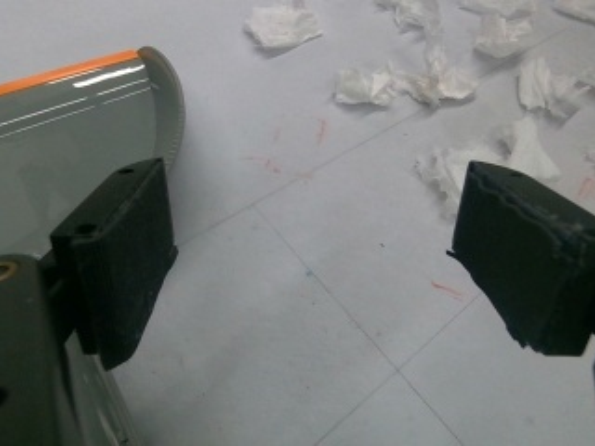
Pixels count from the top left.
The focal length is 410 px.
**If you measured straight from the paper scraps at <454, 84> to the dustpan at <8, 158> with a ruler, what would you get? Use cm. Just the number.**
24.0

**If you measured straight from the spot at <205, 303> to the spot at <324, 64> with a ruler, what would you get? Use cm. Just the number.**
16.8

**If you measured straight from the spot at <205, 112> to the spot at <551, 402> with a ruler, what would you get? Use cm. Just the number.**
20.2

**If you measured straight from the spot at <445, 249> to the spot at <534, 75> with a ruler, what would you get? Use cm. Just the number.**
14.8

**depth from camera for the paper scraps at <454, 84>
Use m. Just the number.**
0.237

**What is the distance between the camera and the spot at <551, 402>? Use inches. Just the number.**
5.8

